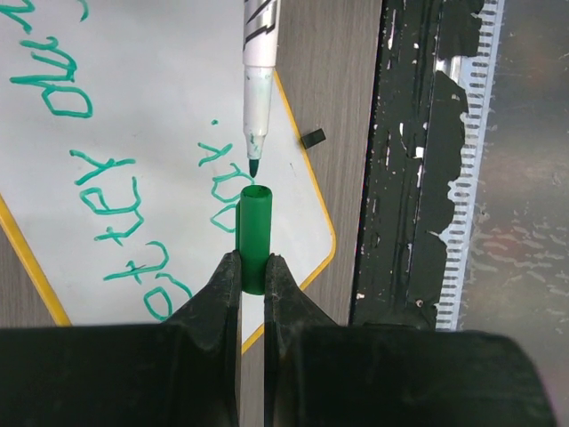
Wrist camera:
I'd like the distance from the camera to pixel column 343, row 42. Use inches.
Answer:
16.4 in.
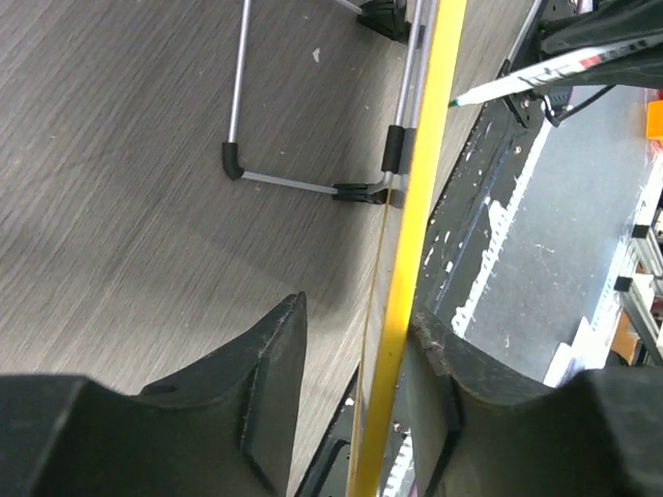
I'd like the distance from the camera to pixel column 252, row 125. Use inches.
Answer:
12.7 in.
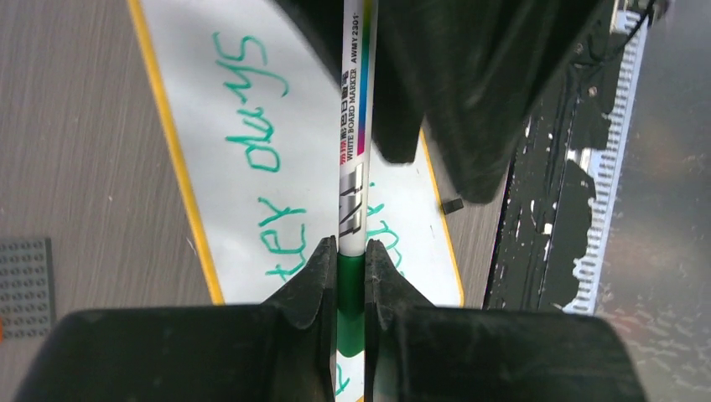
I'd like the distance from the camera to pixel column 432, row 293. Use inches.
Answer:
15.3 in.
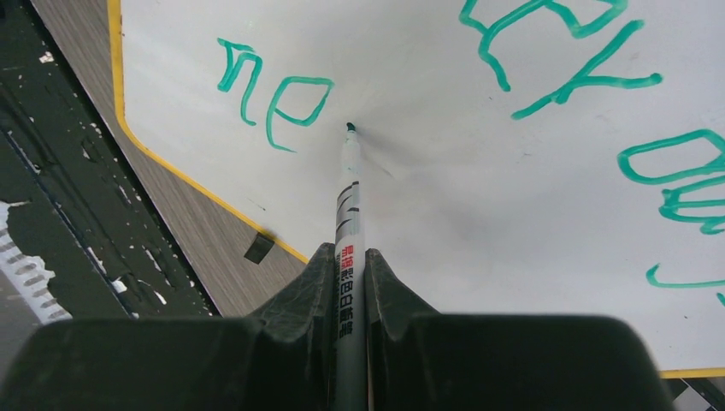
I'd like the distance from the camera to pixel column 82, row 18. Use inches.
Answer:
10.1 in.
